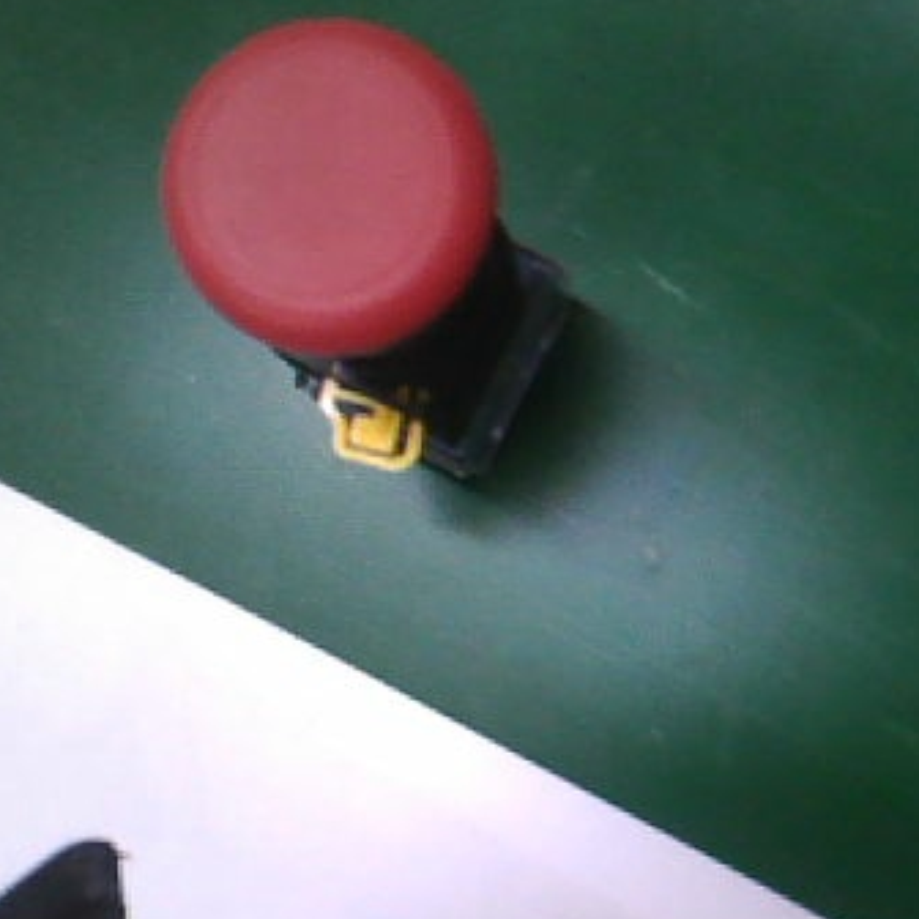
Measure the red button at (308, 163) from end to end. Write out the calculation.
True span: about 3.3 cm
Edge pixels: (213, 68), (451, 306)
Span in the image = sqrt((451 - 213)^2 + (306 - 68)^2) = 337 px
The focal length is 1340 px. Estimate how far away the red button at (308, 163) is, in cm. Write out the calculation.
Depth = focal length * true span / span in the image = 1340 * 3.3 / 337 = 13.1 cm
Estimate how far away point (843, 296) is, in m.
0.219
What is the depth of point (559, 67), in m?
0.227
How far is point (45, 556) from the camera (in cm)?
30.0
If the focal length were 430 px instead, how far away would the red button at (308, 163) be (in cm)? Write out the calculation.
Depth = focal length * true span / span in the image = 430 * 3.3 / 337 = 4.2 cm
